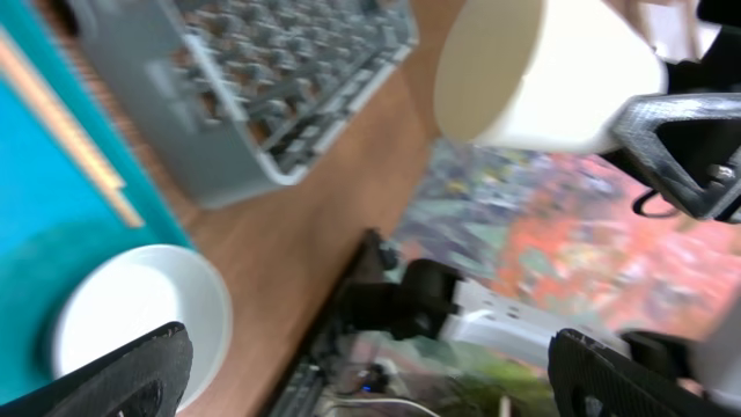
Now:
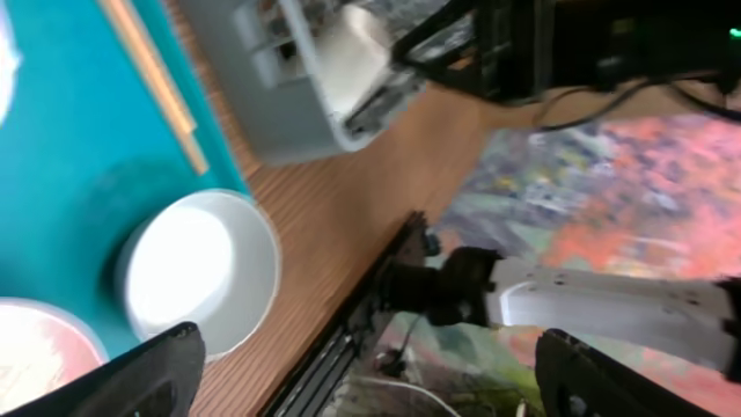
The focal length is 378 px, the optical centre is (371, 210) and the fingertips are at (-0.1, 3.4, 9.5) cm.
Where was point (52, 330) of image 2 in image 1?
out of view
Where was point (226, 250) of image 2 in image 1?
[170, 302]
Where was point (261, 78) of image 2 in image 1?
[182, 124]
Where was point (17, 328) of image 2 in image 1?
out of view
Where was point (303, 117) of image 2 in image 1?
[233, 159]
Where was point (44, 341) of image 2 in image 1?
out of view
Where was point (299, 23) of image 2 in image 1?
[214, 71]
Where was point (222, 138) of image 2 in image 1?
[153, 190]
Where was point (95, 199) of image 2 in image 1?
[19, 272]
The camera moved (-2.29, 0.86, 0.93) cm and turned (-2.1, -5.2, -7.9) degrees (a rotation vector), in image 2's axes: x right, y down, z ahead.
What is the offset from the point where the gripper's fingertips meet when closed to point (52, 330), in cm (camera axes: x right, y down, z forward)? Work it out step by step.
Same point in image 1: out of view, so can't triangulate
Estimated depth ~ 20.7 cm
Right of the camera ~ -17.8 cm
Down from the camera ~ 6.7 cm
Offset = (right, down, depth) - fingertips = (-17.8, 6.7, 20.7) - (-0.1, 3.4, 9.5) = (-17.7, 3.3, 11.2) cm
Between the fingers? no
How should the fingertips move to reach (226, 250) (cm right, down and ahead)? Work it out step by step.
Same point in image 1: (170, 302)
Lens distortion: small
Corrected for the turn = (170, 302) rotated by (2.1, 5.2, 7.9) degrees = (204, 259)
Disparity in x = 204 - 226 = -22 px
Pixels from centre = 204 - 371 = -167 px
Depth = (focal length * move right - pixels from centre * move ahead) / disparity = (378 * (-2.29) - (-167) * 0.93) / (-22) = (-865.62 - (-155.31)) / (-22) = -710.31 / (-22) = 32.3 cm
Right of the camera = (x - centre x) * depth / focal length = (226 - 371) * 32.3 / 378 = -12.4 cm
Down from the camera = (y - centre y) * depth / focal length = (250 - 210) * 32.3 / 378 = 3.4 cm
Offset = (right, down, depth) - fingertips = (-12.4, 3.4, 32.3) - (-0.1, 3.4, 9.5) = (-12.3, 0.0, 22.8) cm
Between the fingers? no
